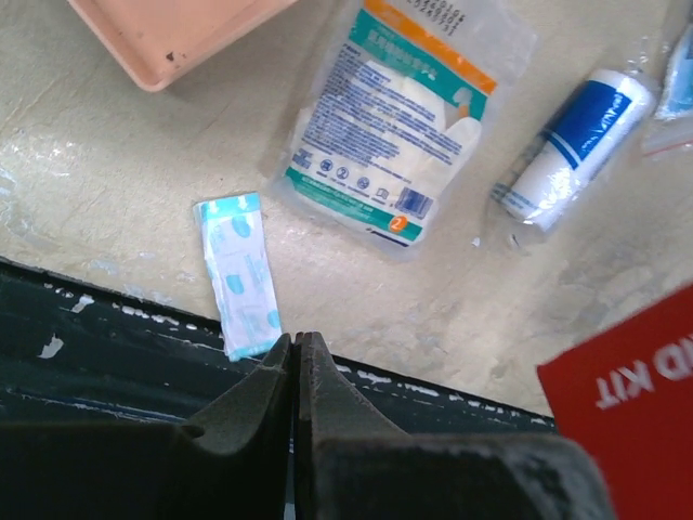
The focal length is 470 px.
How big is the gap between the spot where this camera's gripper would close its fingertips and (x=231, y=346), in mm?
112

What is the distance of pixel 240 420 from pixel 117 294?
174 mm

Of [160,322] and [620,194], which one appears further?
[620,194]

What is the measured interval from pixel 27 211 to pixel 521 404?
0.336m

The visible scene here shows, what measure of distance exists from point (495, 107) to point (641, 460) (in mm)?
170

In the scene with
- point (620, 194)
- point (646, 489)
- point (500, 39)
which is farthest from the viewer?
point (620, 194)

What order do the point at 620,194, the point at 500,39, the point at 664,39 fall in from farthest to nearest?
the point at 620,194, the point at 664,39, the point at 500,39

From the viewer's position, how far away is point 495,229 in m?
0.272

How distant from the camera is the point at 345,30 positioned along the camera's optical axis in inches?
7.75

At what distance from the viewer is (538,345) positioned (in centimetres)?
32.7

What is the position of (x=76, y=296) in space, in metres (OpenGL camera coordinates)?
(-0.128, -0.017, -0.213)

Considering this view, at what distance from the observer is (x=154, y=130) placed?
196mm

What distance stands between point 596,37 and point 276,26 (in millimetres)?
162

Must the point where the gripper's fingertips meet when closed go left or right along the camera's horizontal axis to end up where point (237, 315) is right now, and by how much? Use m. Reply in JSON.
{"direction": "left", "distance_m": 0.043}

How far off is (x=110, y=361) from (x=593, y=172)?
26.3 cm

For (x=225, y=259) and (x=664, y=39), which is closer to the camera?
(x=225, y=259)

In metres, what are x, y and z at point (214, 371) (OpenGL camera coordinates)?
(-0.073, -0.061, -0.253)

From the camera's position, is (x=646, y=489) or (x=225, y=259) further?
(x=225, y=259)

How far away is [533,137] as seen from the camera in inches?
9.94

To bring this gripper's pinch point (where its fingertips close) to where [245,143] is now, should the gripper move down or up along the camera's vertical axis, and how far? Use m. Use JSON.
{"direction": "up", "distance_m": 0.079}

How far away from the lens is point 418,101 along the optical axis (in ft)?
0.709

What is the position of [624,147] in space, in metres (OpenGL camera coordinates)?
(0.160, 0.064, -0.273)

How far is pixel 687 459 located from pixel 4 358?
0.292 m

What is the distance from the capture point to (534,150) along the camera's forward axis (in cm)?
25.6

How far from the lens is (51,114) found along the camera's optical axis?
7.15 inches

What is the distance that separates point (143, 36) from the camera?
0.178 meters

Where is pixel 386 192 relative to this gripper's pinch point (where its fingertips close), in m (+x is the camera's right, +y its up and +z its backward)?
(0.032, 0.059, -0.076)
